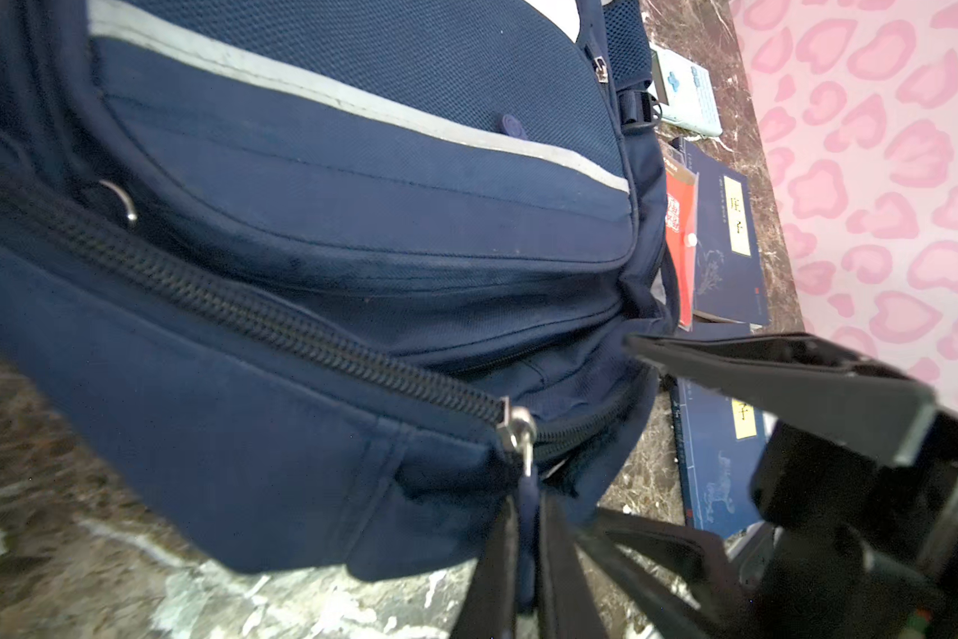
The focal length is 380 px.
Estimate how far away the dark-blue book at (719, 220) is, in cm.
44.3
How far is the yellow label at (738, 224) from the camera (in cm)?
47.6
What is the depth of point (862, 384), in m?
0.100
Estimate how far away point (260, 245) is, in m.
0.092
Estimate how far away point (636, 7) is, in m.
0.275
